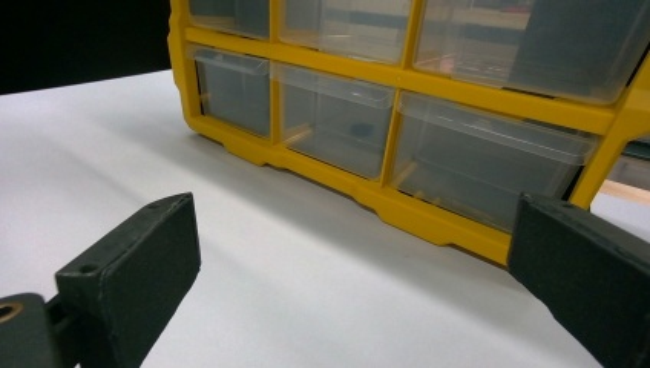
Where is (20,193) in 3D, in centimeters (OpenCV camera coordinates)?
(-25.4, 0.9, 27.7)

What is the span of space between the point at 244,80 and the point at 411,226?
0.211m

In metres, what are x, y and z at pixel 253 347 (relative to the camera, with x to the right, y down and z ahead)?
(-0.037, 0.086, 0.174)

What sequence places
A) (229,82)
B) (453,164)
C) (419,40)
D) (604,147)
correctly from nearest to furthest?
(604,147), (419,40), (453,164), (229,82)

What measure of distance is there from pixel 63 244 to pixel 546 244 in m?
0.279

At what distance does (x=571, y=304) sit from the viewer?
2.97 inches

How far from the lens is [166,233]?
3.07 inches

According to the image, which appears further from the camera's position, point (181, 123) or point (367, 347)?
point (181, 123)

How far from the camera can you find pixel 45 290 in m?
0.195

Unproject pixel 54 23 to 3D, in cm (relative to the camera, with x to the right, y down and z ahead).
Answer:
(-53.0, -31.4, 65.0)

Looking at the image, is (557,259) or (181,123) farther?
(181,123)

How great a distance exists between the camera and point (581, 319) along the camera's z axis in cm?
7.3

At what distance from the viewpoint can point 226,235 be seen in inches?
9.75

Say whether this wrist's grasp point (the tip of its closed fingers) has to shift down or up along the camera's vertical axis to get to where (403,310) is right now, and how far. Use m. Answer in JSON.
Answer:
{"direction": "down", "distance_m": 0.070}

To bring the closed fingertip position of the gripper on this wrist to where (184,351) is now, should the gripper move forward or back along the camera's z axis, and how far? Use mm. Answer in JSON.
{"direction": "forward", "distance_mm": 56}

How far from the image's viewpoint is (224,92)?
35.3 cm

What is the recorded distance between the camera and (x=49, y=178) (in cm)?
29.9

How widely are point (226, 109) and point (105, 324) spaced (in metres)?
0.329

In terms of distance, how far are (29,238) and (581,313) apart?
1.009 ft

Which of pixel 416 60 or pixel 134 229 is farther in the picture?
pixel 416 60

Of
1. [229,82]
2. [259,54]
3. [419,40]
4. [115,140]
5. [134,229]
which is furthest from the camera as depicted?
[115,140]

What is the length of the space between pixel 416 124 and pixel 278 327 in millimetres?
163

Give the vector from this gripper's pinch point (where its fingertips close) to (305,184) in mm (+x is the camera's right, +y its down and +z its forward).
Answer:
(-27, -6, 204)

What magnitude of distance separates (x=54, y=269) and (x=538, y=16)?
323mm

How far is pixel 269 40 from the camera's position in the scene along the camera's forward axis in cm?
28.6

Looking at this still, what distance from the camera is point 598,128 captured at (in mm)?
172

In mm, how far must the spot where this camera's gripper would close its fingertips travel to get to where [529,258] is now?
53
